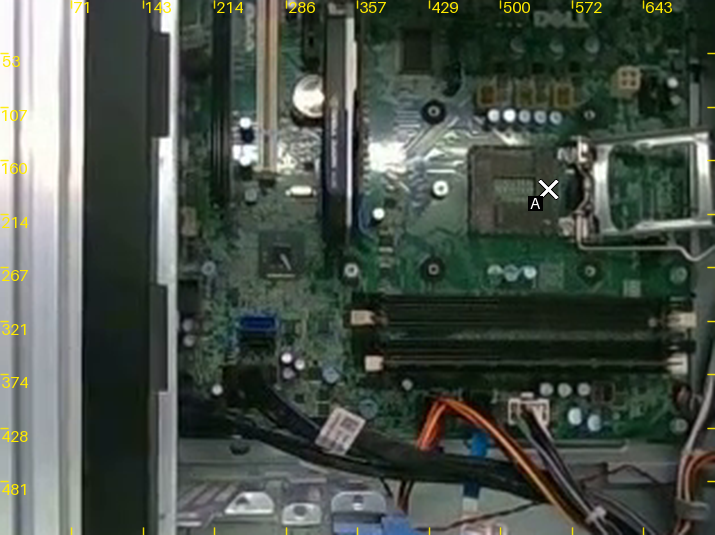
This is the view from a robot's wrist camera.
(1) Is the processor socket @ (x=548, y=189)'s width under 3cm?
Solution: No
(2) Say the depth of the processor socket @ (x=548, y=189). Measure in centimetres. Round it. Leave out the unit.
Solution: 43
